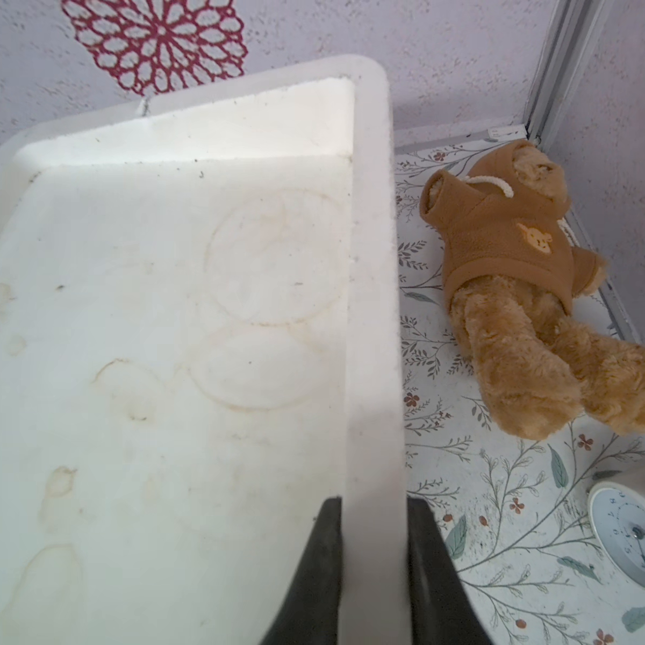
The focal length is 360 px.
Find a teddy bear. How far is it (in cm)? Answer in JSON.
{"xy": [550, 370], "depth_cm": 24.0}
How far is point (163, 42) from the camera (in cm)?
39.1
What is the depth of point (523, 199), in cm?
34.9
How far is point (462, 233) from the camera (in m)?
0.341
